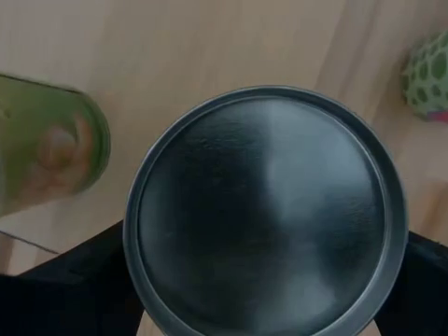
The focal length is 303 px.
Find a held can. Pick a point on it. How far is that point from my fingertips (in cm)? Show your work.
Where the fingertips would meet: at (259, 224), depth ≈ 11.0 cm
Held can: at (265, 210), depth ≈ 6.5 cm
Forward = object depth - fingertip depth = 6.5 - 11.0 = -4.5 cm
Right of the fingertips ≈ -0.3 cm
Down from the fingertips ≈ -1.1 cm
Distance = √(forward² + right² + down²) = √((-4.5)² + (-0.3)² + (-1.1)²) = 4.6 cm
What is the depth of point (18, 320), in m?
0.040
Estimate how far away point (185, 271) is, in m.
0.065
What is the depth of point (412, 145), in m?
0.199
